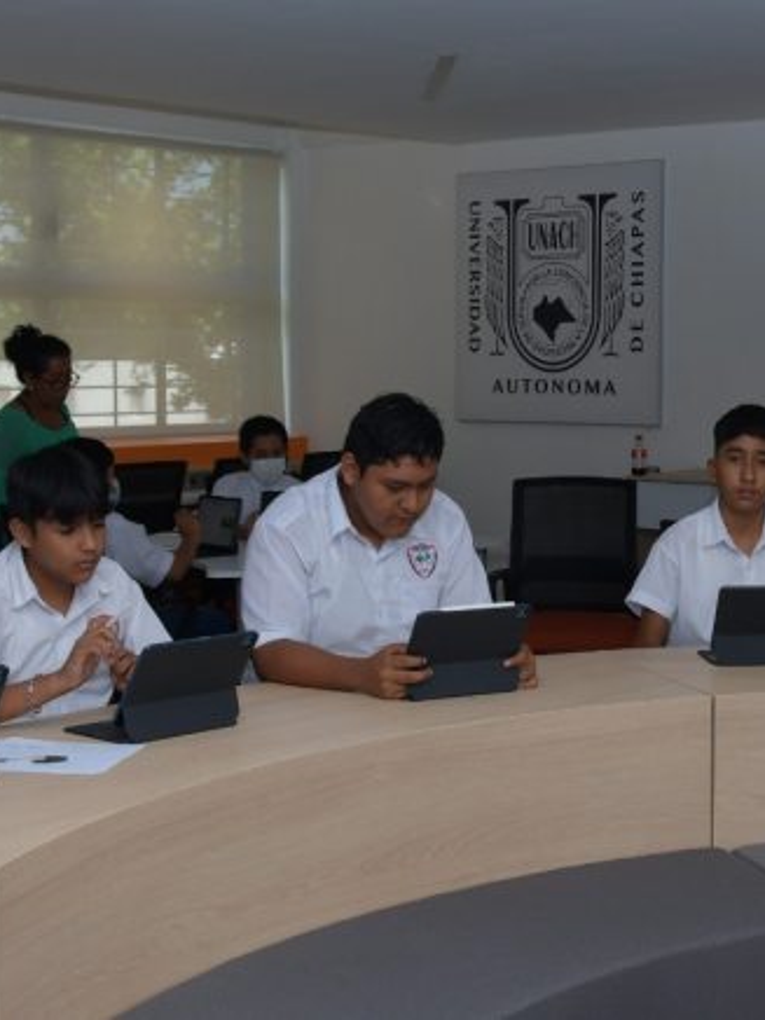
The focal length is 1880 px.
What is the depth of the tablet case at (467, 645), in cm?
328.9
